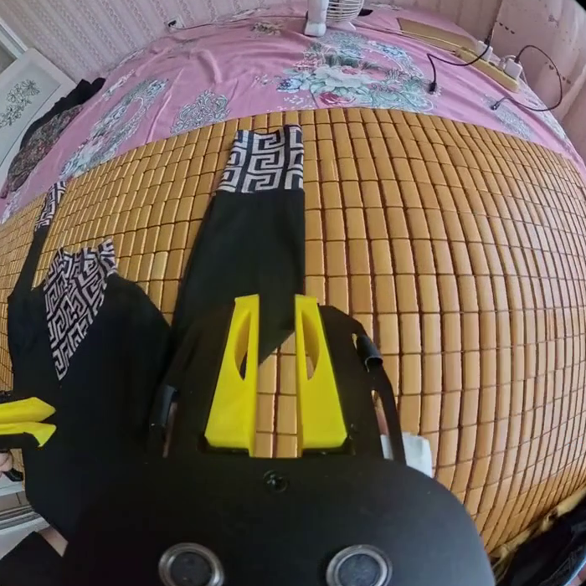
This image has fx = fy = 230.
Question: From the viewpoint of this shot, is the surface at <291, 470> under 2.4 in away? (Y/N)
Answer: Y

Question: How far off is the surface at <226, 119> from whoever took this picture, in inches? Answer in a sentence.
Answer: From the viewpoint of this photo, the surface at <226, 119> is 12.3 in away.

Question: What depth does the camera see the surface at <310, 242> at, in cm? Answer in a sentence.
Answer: Seen from the camera, the surface at <310, 242> lies at a depth of 24.3 cm.

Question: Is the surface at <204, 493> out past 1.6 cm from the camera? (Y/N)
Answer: Y

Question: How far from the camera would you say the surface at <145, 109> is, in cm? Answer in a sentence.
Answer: The surface at <145, 109> has a depth from the camera of 36.9 cm.

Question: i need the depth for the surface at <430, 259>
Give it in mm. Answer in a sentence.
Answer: The camera sees the surface at <430, 259> at a depth of 228 mm.

